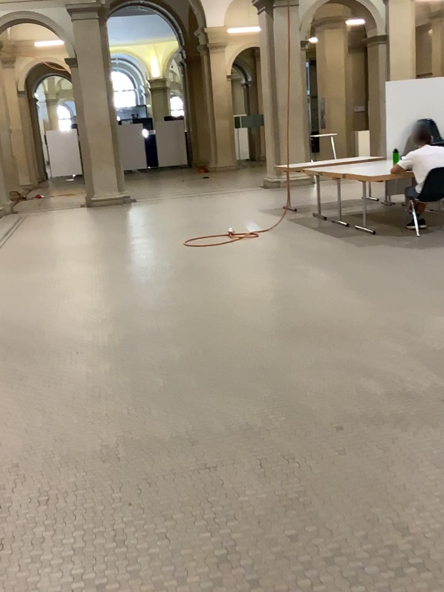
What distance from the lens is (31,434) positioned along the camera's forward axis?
137 inches

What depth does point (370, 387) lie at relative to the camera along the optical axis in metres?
3.76

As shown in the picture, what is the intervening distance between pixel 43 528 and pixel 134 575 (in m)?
0.51

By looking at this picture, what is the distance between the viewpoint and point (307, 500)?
271 centimetres

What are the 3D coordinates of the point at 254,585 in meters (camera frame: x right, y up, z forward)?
(0.11, -0.96, 2.25)

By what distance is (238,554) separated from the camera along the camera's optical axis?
2410 mm

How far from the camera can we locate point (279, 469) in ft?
9.72

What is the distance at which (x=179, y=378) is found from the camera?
4.09 m

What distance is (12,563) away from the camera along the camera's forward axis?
2.43 meters

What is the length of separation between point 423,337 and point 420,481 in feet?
5.94

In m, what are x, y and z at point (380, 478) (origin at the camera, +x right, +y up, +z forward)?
(0.66, -0.76, 2.83)

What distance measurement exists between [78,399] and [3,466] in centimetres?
76

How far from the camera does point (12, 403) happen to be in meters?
3.91

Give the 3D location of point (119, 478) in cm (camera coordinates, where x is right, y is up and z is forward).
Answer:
(-46, -81, 298)

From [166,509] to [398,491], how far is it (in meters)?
0.94

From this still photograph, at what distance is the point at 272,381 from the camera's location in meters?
3.94
